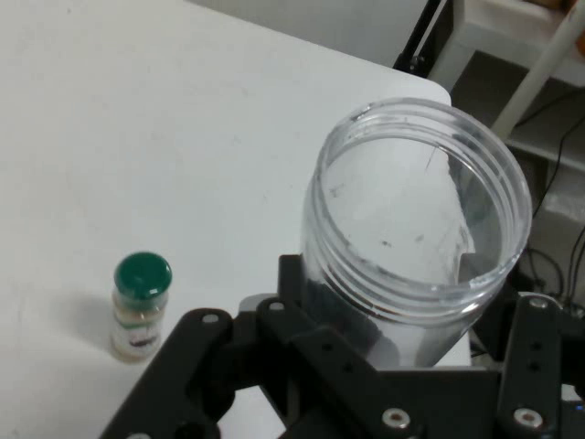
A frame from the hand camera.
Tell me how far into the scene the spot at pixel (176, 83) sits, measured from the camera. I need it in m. 0.643
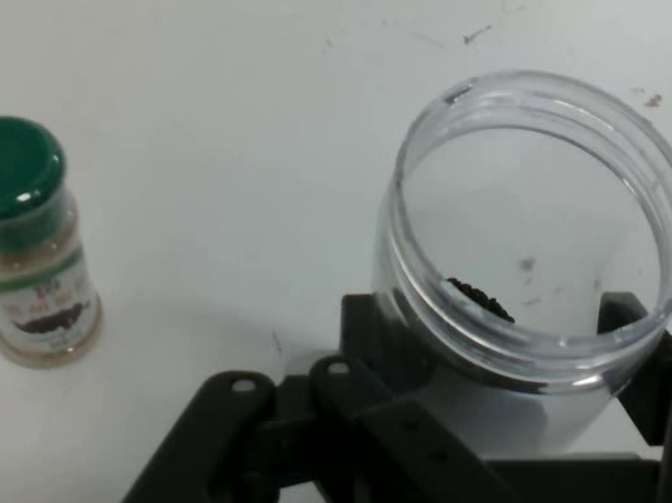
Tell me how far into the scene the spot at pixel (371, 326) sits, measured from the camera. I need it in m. 0.170
